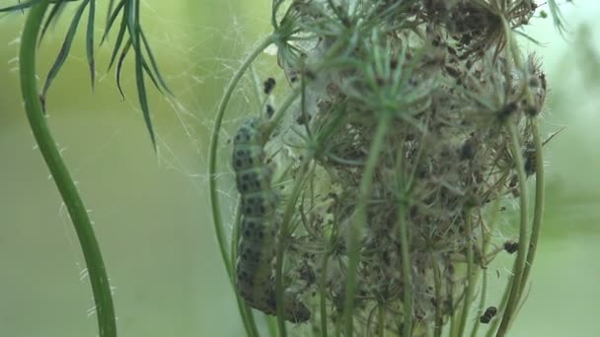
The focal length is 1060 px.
Input: Quick one: the thin stalk @ 214,163 nearer the lens than point 396,90?
A. No
B. Yes
Output: A
Input: Quick one: point 260,289 nearer the lens than point 134,156?
A. Yes
B. No
Output: A
Input: Distance of the green stem @ 537,203 from the lens?
A. 17.5 centimetres
B. 9.8 centimetres
C. 31.3 centimetres
Output: B
Input: Work out how far the green leaf @ 154,66 is from the camera's viewpoint.
A. 38.7 centimetres
B. 10.0 centimetres
C. 19.7 centimetres
Output: B
Input: From this vantage point, how far off is point 264,204?
A. 15.1 centimetres
B. 9.7 centimetres
Output: B
